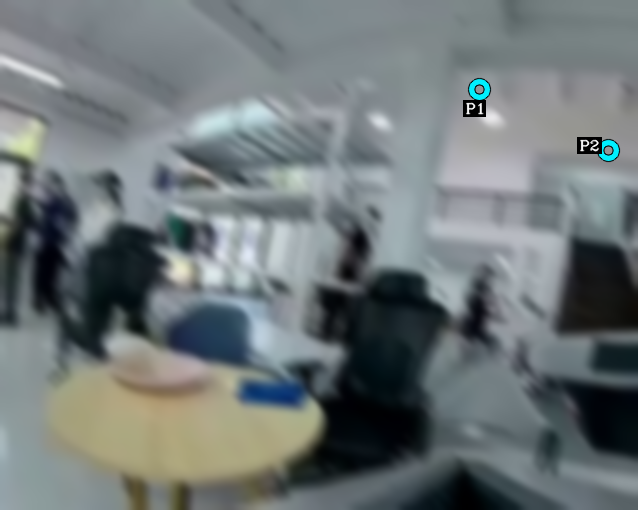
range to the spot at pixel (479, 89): 6.1 meters
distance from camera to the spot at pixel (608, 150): 5.2 meters
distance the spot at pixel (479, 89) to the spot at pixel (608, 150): 3.2 meters
